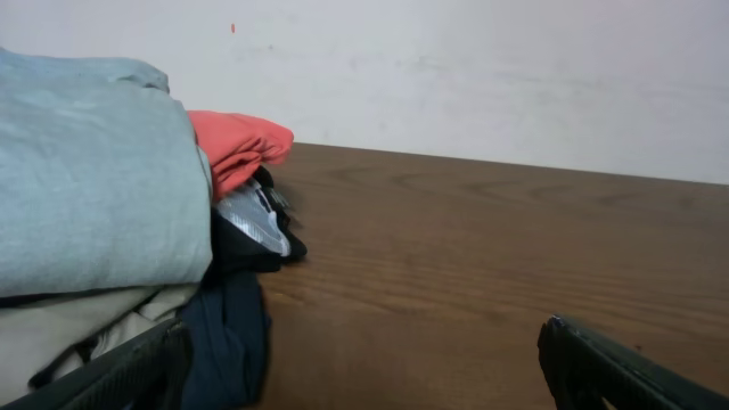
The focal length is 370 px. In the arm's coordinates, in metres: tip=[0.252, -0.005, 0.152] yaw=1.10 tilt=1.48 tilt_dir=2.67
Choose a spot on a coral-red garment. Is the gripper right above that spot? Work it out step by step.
Coral-red garment: pixel (244, 141)
Where the gripper would land: below the picture
Gap right in the picture ≈ -0.102 m
Gap up in the picture ≈ 0.238 m
Picture right, in the arm's axes = (cos(yaw), sin(yaw)) = (cos(1.10), sin(1.10)) = (0.454, 0.891)
Picture up, in the arm's axes = (-sin(yaw), cos(yaw)) = (-0.891, 0.454)
Move = gap right × picture right + gap up × picture up = -0.102 × (0.454, 0.891) + 0.238 × (-0.891, 0.454) = (-0.258, 0.017) m
Goal = tip + move = (0.252, -0.005) + (-0.258, 0.017) = (-0.006, 0.012) m
Distance to move = √((-0.258)² + 0.017²) = 0.259 m
Lined up (within 0.02 m)? 0.259 ≥ 0.02, so no
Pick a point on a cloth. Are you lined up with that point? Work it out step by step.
Cloth: pixel (105, 188)
Where the gripper would land: below the picture
Gap right in the picture ≈ -0.146 m
Gap up in the picture ≈ 0.120 m
Picture right, in the arm's axes = (cos(yaw), sin(yaw)) = (cos(1.10), sin(1.10)) = (0.454, 0.891)
Picture up, in the arm's axes = (-sin(yaw), cos(yaw)) = (-0.891, 0.454)
Move = gap right × picture right + gap up × picture up = -0.146 × (0.454, 0.891) + 0.120 × (-0.891, 0.454) = (-0.173, -0.076) m
Goal = tip + move = (0.252, -0.005) + (-0.173, -0.076) = (0.079, -0.081) m
Distance to move = √((-0.173)² + (-0.076)²) = 0.189 m
Lined up (within 0.02 m)? 0.189 ≥ 0.02, so no
